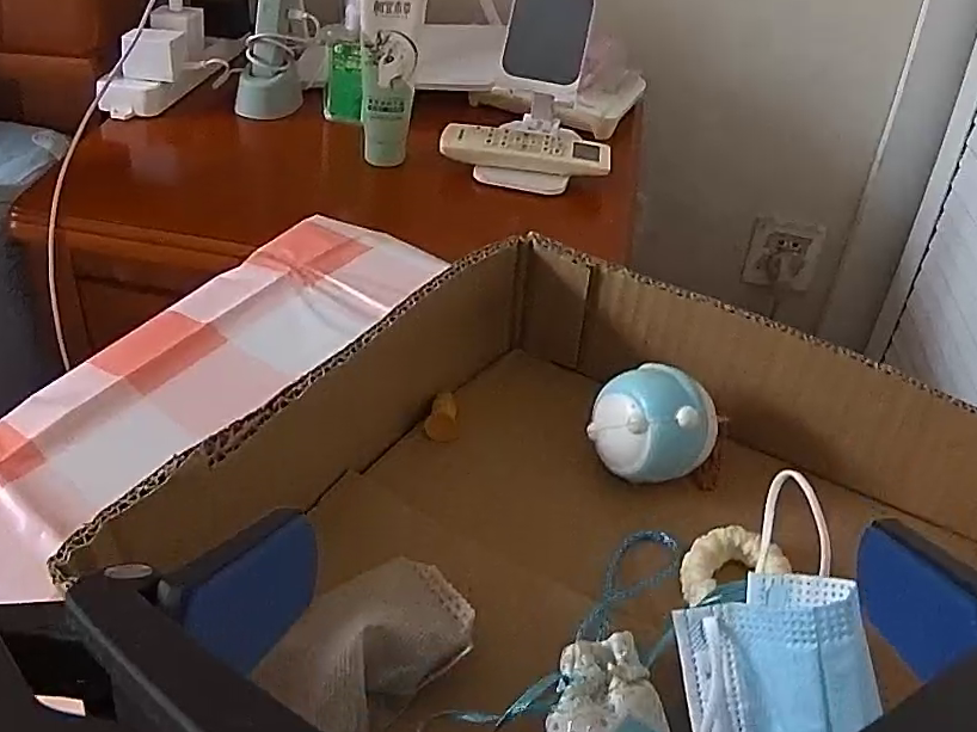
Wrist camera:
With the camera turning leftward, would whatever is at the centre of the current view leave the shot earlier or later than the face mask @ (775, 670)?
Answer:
later
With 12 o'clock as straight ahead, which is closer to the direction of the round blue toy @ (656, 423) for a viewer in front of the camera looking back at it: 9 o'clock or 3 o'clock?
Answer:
9 o'clock
